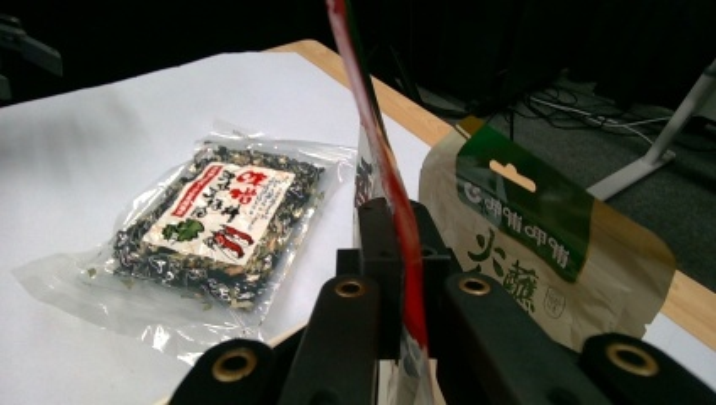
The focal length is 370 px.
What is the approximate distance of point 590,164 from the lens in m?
1.45

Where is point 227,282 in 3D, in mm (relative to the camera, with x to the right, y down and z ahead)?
(-104, 64, 293)

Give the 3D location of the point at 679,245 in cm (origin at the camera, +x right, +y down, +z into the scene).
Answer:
(103.3, 13.8, 116.8)

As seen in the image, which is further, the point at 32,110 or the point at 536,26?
the point at 536,26

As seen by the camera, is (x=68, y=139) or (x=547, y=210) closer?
(x=547, y=210)

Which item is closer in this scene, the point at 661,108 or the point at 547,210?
the point at 547,210

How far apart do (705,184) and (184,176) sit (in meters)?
1.77

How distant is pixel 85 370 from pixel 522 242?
0.988 ft

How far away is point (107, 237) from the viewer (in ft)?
1.13

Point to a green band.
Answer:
(542,253)

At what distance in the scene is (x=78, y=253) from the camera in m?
0.33

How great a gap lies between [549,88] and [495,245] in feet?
6.68

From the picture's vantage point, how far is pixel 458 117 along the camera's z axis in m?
1.65

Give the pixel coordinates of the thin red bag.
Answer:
(384, 169)

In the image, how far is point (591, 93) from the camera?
1852 millimetres

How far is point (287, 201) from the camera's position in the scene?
355 mm

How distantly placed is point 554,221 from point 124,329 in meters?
0.30

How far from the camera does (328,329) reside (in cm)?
6.1

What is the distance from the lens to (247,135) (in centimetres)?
45.6
